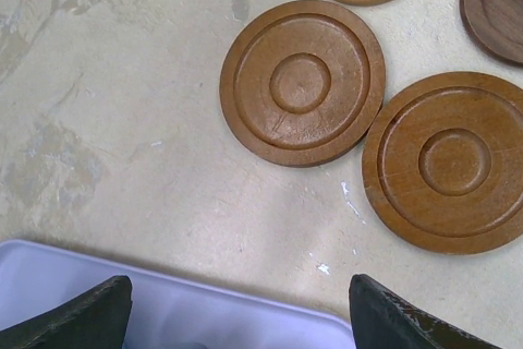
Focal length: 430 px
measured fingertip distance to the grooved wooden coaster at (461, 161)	17 centimetres.
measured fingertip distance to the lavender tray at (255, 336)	15 centimetres.
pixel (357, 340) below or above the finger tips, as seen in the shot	Below.
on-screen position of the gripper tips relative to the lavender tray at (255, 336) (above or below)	Above.
